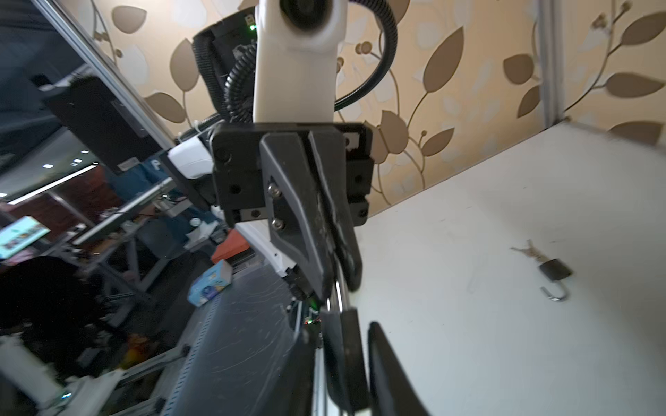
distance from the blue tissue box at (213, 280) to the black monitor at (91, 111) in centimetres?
59.6
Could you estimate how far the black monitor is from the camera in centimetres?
67.1
